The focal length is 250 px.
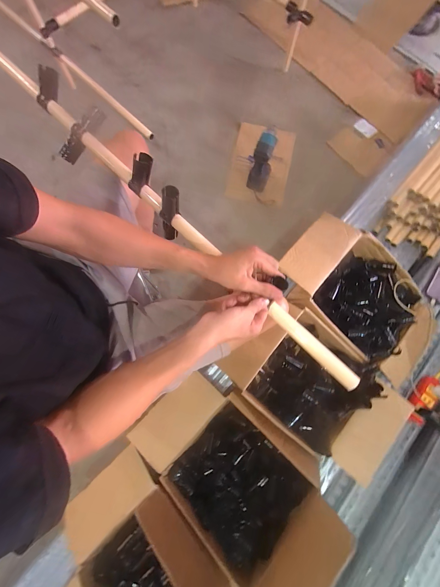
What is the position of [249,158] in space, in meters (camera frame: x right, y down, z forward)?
(0.130, -0.597, 1.083)

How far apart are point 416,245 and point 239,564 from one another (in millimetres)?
1125

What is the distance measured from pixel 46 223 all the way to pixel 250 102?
4.294ft

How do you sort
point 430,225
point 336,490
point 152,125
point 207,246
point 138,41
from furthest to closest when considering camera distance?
point 138,41 → point 152,125 → point 430,225 → point 336,490 → point 207,246

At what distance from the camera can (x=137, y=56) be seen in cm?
120.2

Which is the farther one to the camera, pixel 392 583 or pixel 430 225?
pixel 430 225

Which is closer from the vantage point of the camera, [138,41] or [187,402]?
[187,402]

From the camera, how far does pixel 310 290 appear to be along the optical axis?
2.212 feet

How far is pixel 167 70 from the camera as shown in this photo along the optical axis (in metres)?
1.183

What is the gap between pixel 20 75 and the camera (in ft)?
1.823

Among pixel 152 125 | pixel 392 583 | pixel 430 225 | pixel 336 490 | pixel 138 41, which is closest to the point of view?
pixel 392 583

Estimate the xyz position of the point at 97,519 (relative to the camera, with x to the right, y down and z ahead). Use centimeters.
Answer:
(-38.5, 71.2, 77.2)

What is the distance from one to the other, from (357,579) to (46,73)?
4.799ft

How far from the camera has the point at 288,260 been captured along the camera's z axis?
70.3 cm

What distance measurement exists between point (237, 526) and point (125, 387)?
54.3 centimetres

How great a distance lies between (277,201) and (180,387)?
871 millimetres

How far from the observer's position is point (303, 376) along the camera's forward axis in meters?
0.737

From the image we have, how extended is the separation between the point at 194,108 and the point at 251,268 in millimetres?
1100

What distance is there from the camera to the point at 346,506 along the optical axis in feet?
2.371

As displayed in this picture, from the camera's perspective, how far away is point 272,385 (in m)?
0.770

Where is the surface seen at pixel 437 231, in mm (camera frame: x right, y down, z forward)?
(790, -225, 890)

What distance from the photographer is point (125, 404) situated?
33.1cm

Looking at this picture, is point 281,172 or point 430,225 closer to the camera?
point 430,225
